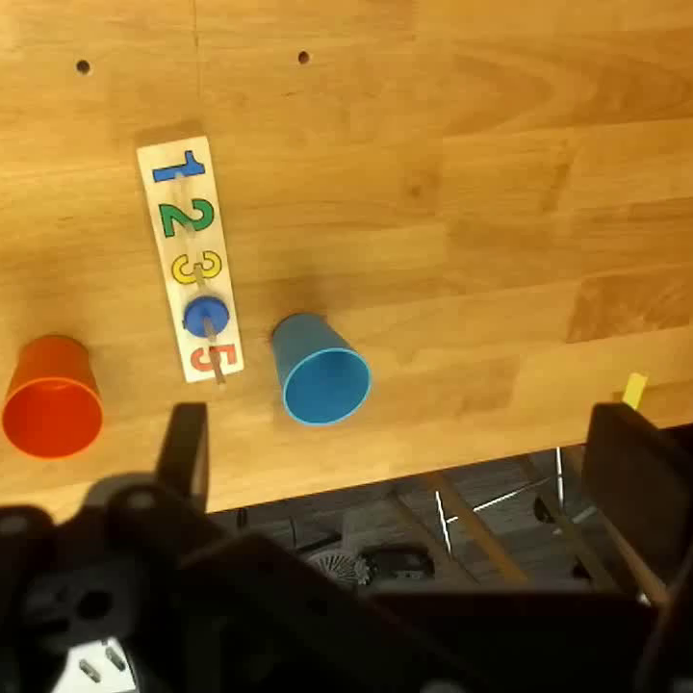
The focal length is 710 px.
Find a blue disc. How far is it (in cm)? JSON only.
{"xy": [207, 306], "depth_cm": 59.4}
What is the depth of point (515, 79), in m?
0.569
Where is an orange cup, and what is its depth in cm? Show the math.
Pixel: (53, 402)
Endpoints: (42, 457), (71, 339)
Span in the image = √((71 − 42)² + (457 − 339)²) = 122 px
Real span ≈ 9.9 cm
Depth = focal length × real span / span in the image = 710 × 9.9 / 122 = 57.6 cm
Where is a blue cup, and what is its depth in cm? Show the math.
Pixel: (331, 396)
Endpoints: (273, 333), (352, 412)
Span in the image = √((352 − 273)² + (412 − 333)²) = 112 px
Real span ≈ 9.8 cm
Depth = focal length × real span / span in the image = 710 × 9.8 / 112 = 62.1 cm
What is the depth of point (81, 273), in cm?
56.6
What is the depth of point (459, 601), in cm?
9.5
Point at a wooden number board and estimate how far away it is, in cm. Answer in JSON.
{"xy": [177, 165], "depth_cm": 53.9}
